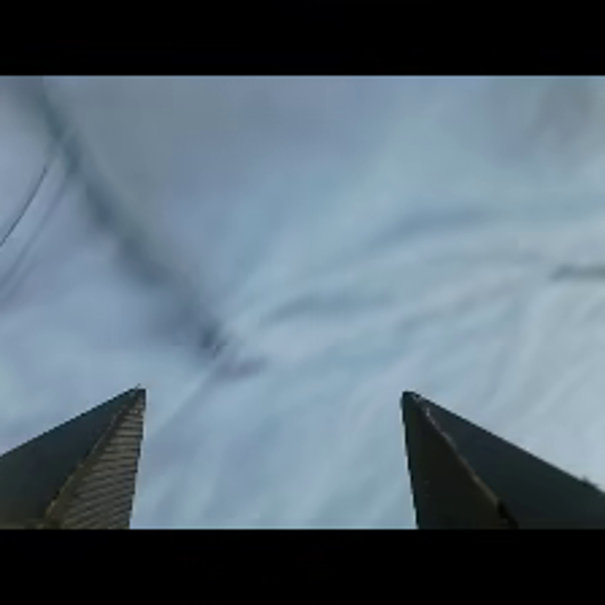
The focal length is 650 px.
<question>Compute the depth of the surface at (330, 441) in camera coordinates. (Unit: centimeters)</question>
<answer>27.7cm</answer>
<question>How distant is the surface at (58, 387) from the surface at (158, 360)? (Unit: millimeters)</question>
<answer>34mm</answer>
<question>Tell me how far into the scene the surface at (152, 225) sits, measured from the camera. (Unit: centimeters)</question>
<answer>20.9cm</answer>
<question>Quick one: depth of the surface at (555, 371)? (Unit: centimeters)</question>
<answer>32.1cm</answer>
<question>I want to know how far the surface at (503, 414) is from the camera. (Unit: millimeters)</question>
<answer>320mm</answer>
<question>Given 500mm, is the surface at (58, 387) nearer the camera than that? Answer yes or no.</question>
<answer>yes</answer>
